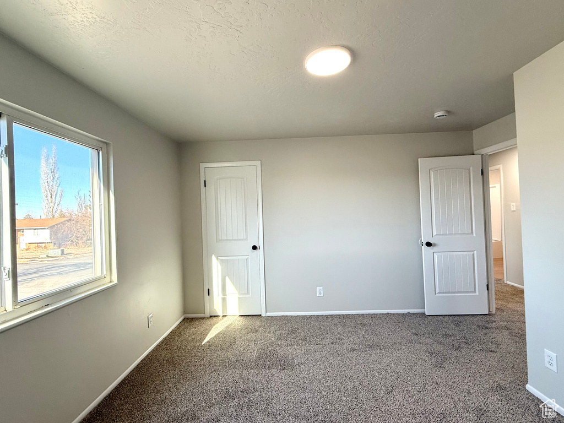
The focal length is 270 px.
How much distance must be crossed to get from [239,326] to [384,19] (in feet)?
10.7

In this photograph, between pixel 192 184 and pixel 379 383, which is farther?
pixel 192 184

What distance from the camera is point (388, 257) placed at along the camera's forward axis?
141 inches

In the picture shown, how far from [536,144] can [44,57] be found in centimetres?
320

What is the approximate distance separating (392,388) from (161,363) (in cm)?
204

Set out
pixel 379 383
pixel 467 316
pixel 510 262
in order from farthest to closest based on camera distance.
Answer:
pixel 510 262 → pixel 467 316 → pixel 379 383

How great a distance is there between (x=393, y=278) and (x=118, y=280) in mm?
3162

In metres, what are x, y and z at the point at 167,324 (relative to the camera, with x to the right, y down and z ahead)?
(-1.35, 1.33, 3.17)

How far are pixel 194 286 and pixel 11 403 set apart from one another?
2.30 meters

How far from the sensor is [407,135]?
3.58 meters

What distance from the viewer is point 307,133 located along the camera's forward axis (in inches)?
135

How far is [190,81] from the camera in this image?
1.97 metres

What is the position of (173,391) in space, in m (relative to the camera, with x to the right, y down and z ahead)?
(-0.85, 1.41, 2.11)

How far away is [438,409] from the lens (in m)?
1.83

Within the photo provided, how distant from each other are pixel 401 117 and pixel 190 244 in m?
3.05

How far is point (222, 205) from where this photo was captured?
3695 millimetres

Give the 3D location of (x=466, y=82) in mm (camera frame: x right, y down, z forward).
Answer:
(1449, -1009, 2113)

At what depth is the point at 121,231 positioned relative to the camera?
2.38 metres

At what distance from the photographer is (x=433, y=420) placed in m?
1.74

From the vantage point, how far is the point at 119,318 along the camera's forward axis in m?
2.31

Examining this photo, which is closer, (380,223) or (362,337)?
(362,337)

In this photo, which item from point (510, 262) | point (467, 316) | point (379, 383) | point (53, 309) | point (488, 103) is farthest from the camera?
point (510, 262)

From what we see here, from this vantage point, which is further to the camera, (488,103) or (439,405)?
(488,103)
